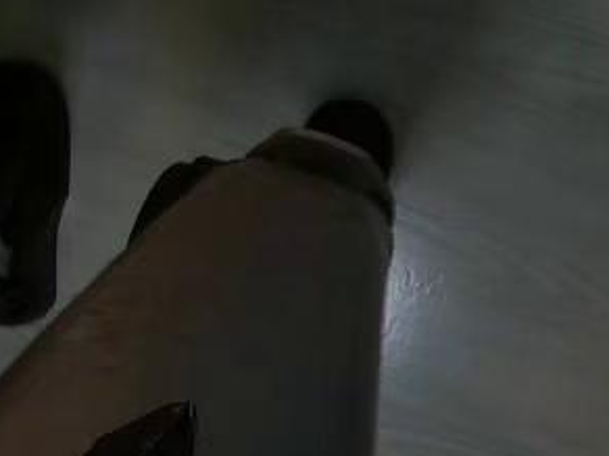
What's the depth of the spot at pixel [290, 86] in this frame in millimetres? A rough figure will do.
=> 585
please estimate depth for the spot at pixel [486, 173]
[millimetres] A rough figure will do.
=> 576
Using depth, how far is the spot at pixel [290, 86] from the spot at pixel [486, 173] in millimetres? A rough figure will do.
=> 145
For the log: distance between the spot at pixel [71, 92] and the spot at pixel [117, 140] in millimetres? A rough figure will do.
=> 43
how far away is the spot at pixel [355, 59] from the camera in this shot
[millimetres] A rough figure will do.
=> 578
